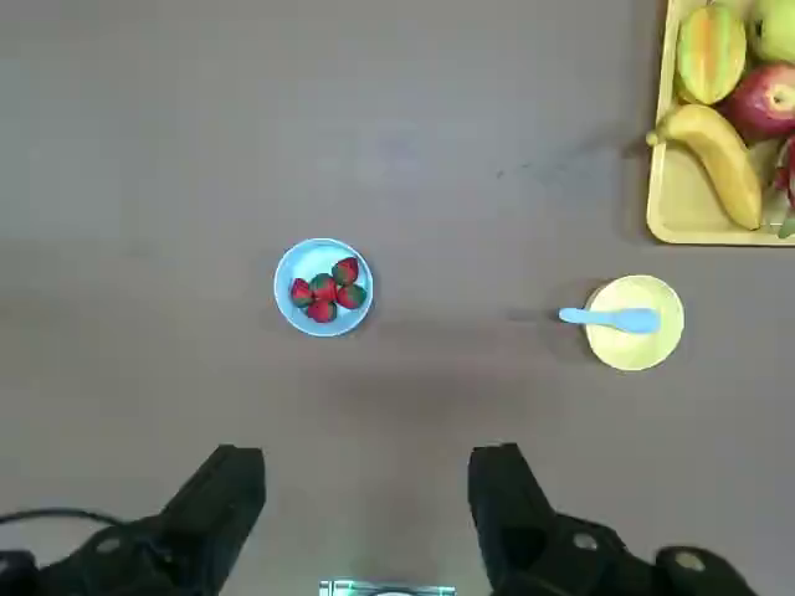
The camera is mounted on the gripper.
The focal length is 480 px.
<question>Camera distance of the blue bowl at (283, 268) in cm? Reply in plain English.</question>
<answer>Around 58.5 cm.</answer>
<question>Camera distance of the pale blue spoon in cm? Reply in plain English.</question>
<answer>Around 58.6 cm.</answer>
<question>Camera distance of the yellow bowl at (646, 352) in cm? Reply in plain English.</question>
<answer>Around 59.9 cm.</answer>
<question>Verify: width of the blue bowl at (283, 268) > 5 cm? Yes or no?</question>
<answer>Yes</answer>
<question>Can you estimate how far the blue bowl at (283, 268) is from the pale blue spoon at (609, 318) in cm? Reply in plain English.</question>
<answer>Close to 40.2 cm.</answer>
